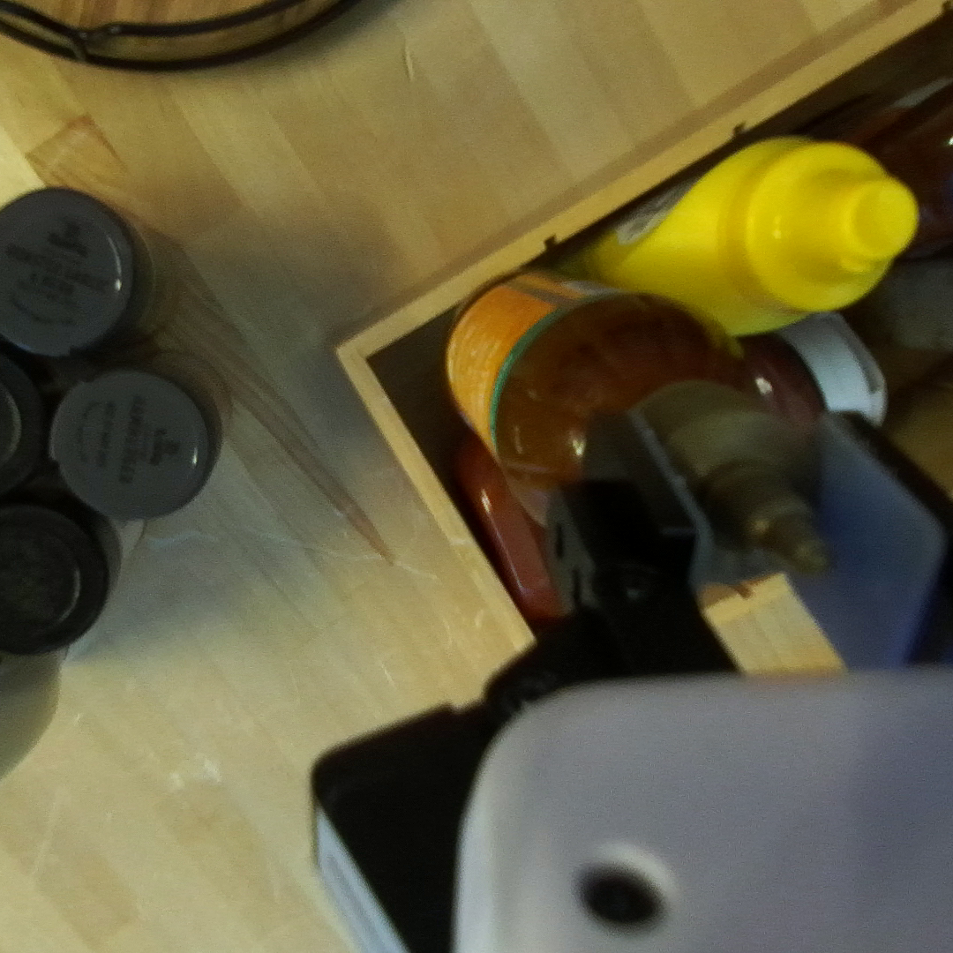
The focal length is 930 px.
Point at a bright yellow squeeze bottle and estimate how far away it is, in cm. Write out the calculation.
Location: (752, 231)
Opposite edges: (701, 176), (792, 322)
Apparent span = √((792 − 701)² + (322 − 176)²) = 172 px
Physical span ≈ 4.5 cm
Depth = focal length × physical span / apparent span = 930 × 4.5 / 172 = 24.3 cm
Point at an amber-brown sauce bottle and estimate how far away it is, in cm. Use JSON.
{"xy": [611, 363], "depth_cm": 18.5}
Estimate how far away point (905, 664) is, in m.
0.130
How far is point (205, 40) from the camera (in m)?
0.312
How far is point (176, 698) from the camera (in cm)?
37.4
